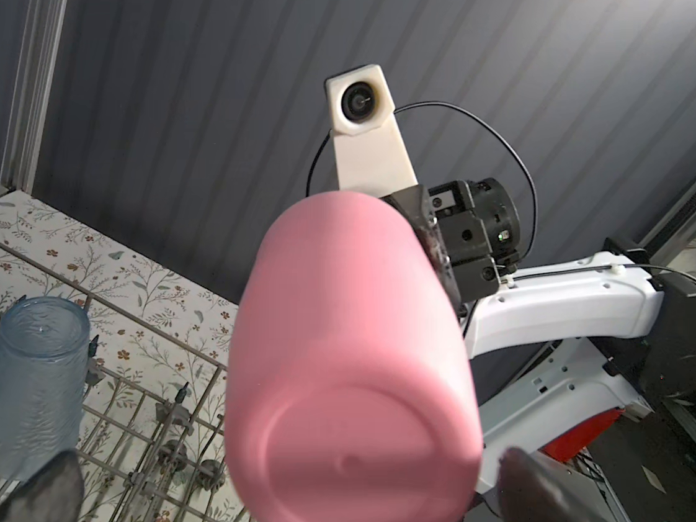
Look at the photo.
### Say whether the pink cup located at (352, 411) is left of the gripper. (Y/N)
N.

